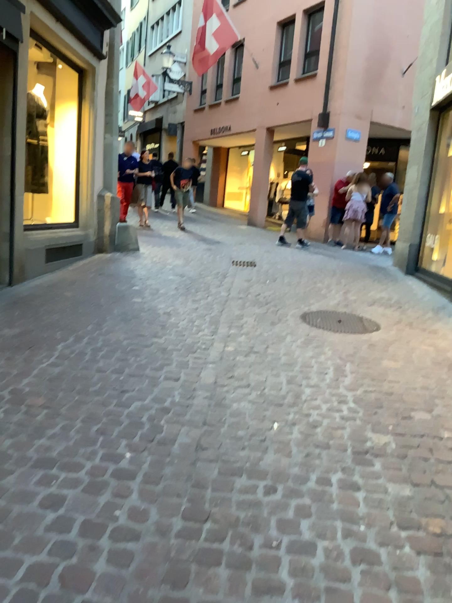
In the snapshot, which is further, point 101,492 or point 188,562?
point 101,492

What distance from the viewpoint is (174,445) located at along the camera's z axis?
2.34 metres

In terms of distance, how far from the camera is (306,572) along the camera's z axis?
1.64 meters

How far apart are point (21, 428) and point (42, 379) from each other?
1.94 ft

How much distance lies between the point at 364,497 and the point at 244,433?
669 millimetres

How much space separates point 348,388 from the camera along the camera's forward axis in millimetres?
3145

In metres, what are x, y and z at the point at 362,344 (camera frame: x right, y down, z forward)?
(1.13, 0.40, 4.09)

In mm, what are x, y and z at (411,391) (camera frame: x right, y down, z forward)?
(1183, 608, 3160)

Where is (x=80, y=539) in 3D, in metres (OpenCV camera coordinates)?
(-0.49, 0.82, 1.68)

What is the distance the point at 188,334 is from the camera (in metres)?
3.96

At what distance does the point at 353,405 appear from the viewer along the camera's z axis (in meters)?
2.90

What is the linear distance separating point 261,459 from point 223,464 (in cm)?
18

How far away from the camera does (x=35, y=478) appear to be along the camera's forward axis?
6.49 ft

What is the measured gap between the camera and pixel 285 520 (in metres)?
1.87

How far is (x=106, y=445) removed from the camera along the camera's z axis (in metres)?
2.27

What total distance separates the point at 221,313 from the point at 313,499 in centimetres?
271

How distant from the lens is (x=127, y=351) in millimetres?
3475

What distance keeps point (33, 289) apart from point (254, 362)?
2467mm

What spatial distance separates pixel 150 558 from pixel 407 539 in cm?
93
